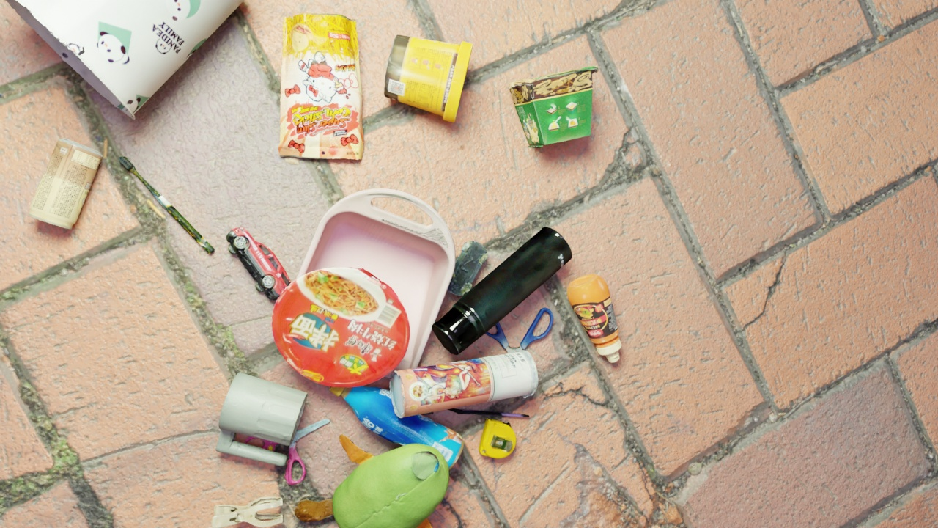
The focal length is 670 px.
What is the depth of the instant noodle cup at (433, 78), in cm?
101.1
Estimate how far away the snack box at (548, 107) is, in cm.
105.6
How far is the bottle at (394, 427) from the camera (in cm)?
101.9
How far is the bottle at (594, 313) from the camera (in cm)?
108.9
